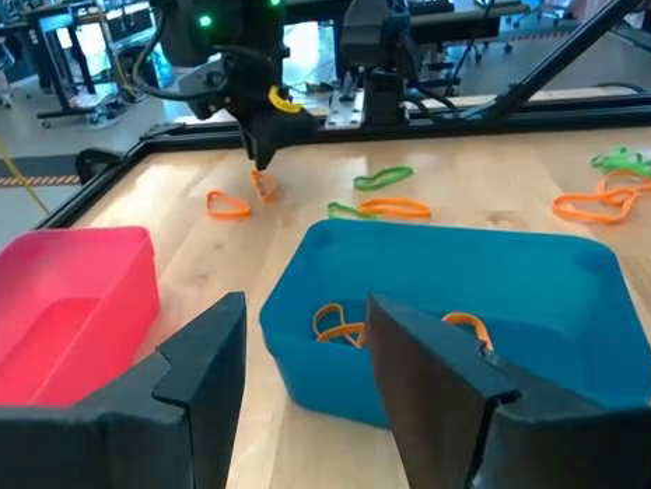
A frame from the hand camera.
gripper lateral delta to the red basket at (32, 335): 20.3 cm to the left.
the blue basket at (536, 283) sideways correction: 16.6 cm to the right.
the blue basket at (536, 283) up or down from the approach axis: Down.
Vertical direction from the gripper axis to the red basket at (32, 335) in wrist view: Down.
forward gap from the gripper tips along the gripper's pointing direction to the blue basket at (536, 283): 17.1 cm.
